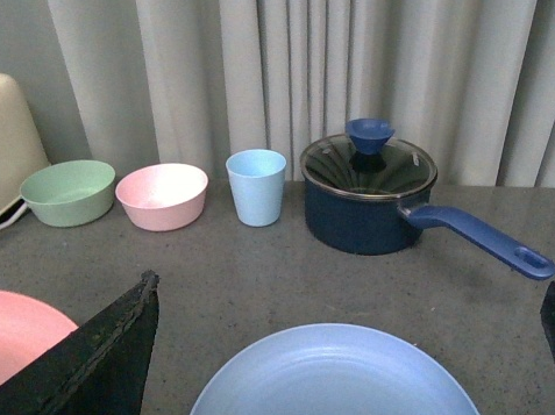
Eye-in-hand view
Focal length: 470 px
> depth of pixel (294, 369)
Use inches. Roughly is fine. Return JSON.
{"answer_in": 16}
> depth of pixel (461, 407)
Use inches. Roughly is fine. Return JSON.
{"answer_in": 14}
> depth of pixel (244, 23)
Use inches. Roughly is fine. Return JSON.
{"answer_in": 22}
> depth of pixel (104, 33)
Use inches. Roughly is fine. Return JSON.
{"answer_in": 24}
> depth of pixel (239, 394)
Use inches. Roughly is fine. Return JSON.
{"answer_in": 15}
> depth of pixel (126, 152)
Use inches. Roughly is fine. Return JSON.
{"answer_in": 28}
